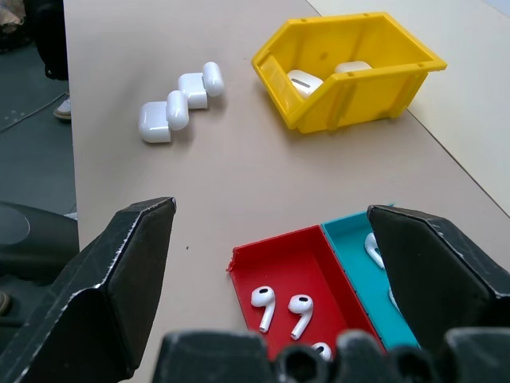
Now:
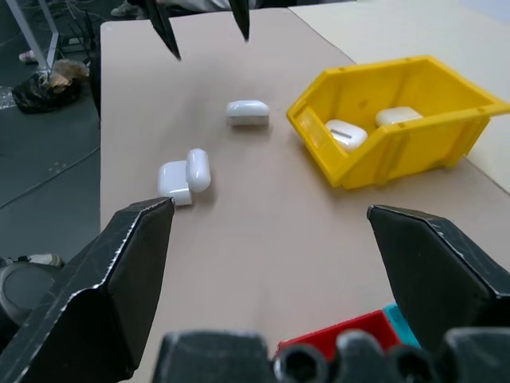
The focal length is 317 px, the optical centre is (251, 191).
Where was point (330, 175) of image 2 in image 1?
[287, 119]
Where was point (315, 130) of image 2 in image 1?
[276, 78]
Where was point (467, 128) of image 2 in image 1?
[408, 82]
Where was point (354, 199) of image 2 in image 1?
[308, 142]
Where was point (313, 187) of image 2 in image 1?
[273, 130]
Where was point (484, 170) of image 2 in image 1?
[422, 121]
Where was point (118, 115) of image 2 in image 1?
[84, 56]
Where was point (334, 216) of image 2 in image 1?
[289, 156]
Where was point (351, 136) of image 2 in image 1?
[309, 86]
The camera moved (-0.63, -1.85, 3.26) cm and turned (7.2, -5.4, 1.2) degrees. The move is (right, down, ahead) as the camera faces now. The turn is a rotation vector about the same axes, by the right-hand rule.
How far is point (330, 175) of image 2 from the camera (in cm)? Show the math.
Match in image 1: (287, 119)
Lens distortion: small
Without the rotation = (287, 119) rotated by (-7.2, 5.4, -1.2) degrees = (316, 158)
Parallax in y = 158 - 175 = -17 px
Pixels from centre = 158 - 191 = -33 px
Depth = (focal length * move down - pixels from centre * move ahead) / parallax = (317 * (-1.85) - (-33) * 3.26) / (-17) = (-586.45 - (-107.58)) / (-17) = -478.87 / (-17) = 28.2 cm
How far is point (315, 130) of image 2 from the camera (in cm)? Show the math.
Match in image 1: (276, 78)
Lens distortion: small
Without the rotation = (276, 78) rotated by (-7.2, 5.4, -1.2) degrees = (303, 119)
Parallax in x = 303 - 315 = -12 px
Pixels from centre = 303 - 251 = 52 px
Depth = (focal length * move right - pixels from centre * move ahead) / parallax = (317 * (-0.63) - 52 * 3.26) / (-12) = (-199.71 - 169.52) / (-12) = -369.23 / (-12) = 30.8 cm
